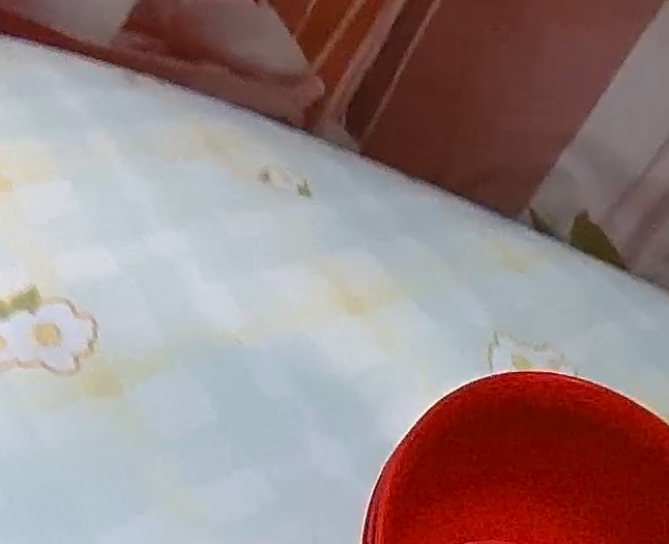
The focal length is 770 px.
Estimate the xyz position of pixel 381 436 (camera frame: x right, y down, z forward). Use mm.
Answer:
(15, 52, 246)

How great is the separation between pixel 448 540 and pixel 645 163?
12.23 inches

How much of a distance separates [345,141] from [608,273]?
16.8cm

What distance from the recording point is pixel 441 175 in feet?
1.512

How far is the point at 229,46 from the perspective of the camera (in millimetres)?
426

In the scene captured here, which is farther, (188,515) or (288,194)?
(288,194)

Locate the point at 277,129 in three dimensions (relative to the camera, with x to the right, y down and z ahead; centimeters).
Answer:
(-2.8, -7.0, 37.8)

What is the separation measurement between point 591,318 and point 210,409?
0.193 m

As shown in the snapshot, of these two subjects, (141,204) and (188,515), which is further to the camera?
(141,204)

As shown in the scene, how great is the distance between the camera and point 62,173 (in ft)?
0.963

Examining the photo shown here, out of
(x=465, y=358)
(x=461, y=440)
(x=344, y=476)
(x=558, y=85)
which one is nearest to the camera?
(x=461, y=440)

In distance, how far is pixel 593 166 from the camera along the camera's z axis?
1.426 ft

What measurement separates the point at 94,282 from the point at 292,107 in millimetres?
223

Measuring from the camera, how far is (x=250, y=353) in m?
0.254

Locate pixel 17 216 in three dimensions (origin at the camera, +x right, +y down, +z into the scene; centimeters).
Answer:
(-11.4, -2.4, 26.7)

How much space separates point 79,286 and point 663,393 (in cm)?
24.5

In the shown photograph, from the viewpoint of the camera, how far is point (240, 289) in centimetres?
27.6

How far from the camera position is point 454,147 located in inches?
17.64

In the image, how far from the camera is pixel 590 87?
405mm

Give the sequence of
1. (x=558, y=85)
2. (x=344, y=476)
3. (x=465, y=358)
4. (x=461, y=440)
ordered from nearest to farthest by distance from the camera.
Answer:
(x=461, y=440) < (x=344, y=476) < (x=465, y=358) < (x=558, y=85)

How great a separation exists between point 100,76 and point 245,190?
0.107 metres

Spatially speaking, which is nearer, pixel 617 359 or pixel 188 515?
pixel 188 515

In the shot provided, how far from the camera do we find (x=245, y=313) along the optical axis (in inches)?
10.54
